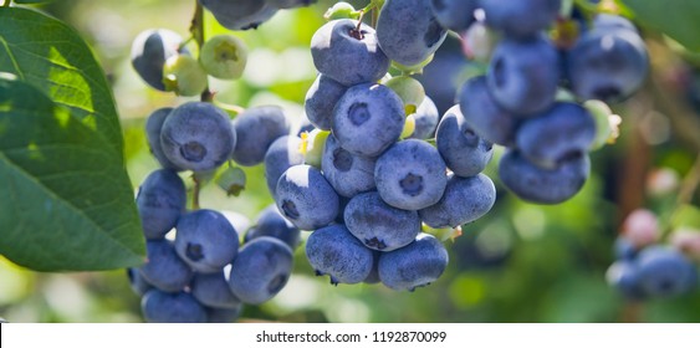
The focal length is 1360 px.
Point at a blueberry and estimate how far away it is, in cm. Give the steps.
Location: (543, 178)
Opposite edges: (499, 174), (586, 179)
Apparent size = √((586 − 499)² + (179 − 174)²) = 87 px
Physical size ≈ 1.7 cm
Depth = focal length × physical size / apparent size = 1360 × 1.7 / 87 = 26.6 cm
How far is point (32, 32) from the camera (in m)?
0.31
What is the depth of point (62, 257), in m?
0.28
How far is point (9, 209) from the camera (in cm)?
28.0
